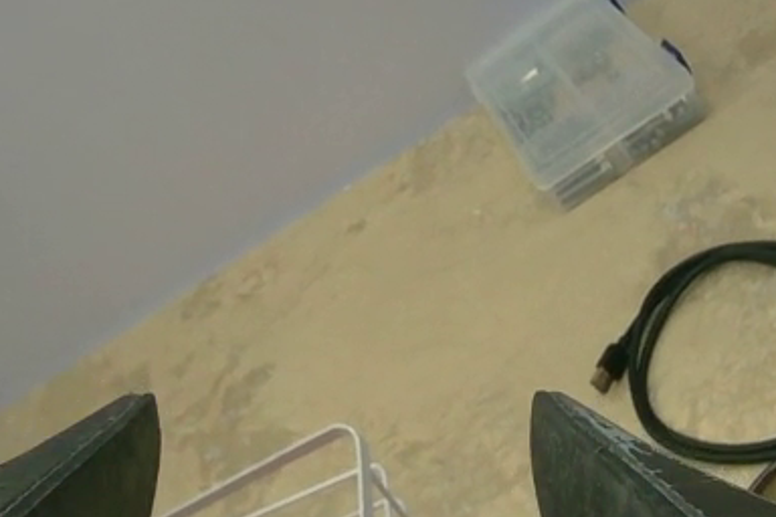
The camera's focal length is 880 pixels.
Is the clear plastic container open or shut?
It's shut.

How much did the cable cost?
I can't tell the cable's price from a photo.

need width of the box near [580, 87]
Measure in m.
0.140 m

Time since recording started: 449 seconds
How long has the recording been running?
It has been running for 449 seconds.

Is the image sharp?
No, it looks rather soft and a bit blurry.

